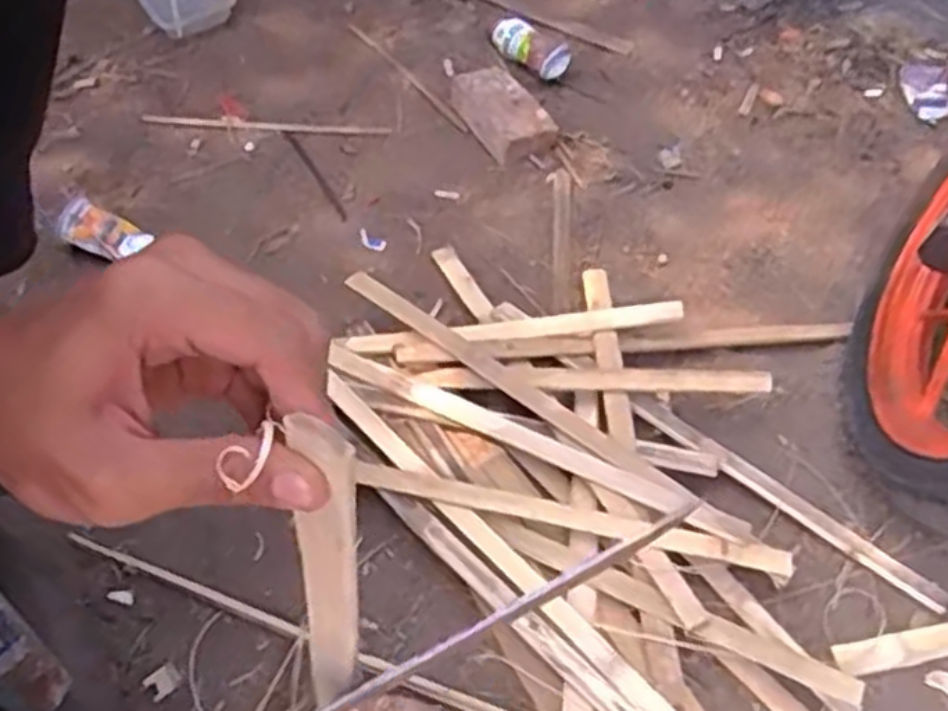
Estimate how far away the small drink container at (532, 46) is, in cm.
131.2
